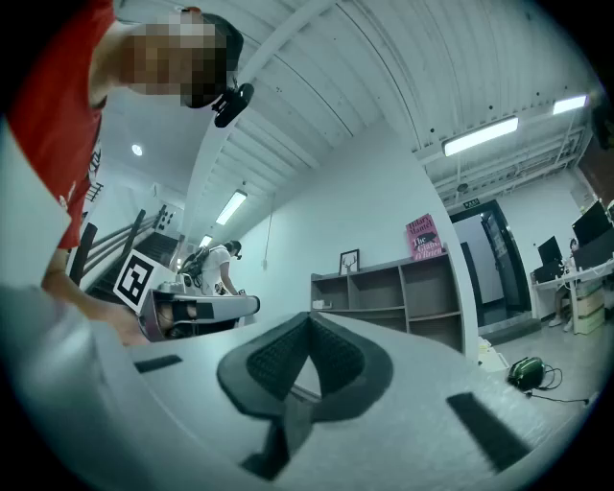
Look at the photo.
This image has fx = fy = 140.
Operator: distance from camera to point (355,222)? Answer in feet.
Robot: approx. 3.6 feet
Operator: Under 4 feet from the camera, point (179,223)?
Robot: no
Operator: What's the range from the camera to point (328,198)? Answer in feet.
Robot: approx. 4.7 feet
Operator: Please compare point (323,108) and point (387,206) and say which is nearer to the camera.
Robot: point (387,206)
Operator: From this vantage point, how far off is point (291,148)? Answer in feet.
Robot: approx. 5.4 feet
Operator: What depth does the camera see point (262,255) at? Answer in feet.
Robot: approx. 6.6 feet
